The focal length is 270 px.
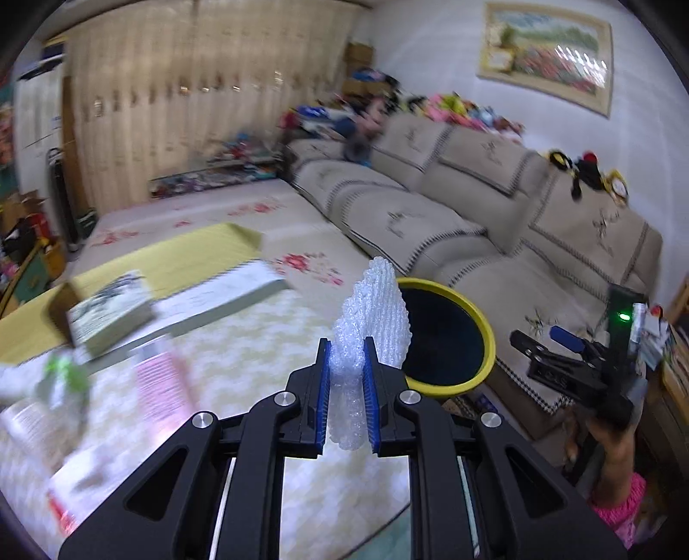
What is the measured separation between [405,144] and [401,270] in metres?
1.198

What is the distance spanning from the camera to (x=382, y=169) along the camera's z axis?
1.952m

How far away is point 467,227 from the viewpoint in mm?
1229

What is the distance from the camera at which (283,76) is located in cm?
205.1

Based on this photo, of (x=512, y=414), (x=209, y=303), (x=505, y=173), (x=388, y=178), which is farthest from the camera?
(x=388, y=178)

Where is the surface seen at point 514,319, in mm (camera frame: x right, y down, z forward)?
(585, 120, 760)

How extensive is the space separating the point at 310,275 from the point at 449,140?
4.206 feet

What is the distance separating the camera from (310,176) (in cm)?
182.5

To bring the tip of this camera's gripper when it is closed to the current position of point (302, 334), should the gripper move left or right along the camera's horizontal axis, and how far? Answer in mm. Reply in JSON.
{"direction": "left", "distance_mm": 46}

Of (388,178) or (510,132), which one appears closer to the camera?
(510,132)

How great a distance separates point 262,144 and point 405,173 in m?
1.618

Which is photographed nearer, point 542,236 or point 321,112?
point 542,236

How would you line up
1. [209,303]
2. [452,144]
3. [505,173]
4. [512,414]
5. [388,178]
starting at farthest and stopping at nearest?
[388,178]
[452,144]
[505,173]
[512,414]
[209,303]

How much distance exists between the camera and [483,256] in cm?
106.3

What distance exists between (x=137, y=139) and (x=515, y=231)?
3168mm

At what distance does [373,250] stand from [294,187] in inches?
48.16

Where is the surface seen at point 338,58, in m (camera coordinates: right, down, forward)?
(-0.043, -2.454, 2.106)

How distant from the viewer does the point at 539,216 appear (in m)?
1.045

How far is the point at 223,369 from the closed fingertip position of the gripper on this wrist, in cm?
18.1

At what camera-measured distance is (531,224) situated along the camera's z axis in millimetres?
1082

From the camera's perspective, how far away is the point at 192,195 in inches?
77.11

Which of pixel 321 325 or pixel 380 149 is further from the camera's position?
pixel 380 149

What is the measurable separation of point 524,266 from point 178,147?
3021 mm

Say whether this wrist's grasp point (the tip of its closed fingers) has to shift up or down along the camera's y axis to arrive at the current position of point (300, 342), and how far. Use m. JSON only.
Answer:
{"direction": "down", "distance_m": 0.032}

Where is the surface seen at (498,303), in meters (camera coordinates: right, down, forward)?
(0.550, 0.066, 0.817)

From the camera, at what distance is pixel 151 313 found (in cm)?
27.3

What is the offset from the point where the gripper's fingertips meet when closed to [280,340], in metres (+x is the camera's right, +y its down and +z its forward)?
(-0.070, 0.029, 0.162)
